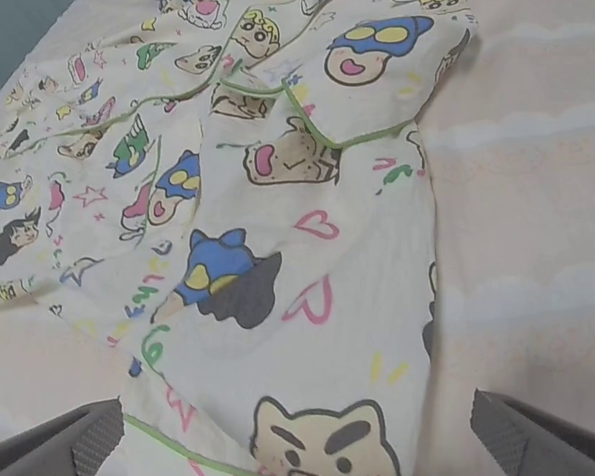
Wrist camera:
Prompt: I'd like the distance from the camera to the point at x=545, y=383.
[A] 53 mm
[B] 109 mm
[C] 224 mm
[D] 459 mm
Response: B

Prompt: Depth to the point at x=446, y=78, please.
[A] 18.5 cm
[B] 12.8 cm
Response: A

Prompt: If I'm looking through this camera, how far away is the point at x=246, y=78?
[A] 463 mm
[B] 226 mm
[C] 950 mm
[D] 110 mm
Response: B

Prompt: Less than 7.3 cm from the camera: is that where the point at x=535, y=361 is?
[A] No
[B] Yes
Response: A

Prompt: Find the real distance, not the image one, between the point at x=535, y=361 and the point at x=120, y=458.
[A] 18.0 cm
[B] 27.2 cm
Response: A

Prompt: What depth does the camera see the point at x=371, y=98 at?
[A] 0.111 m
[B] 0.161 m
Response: B

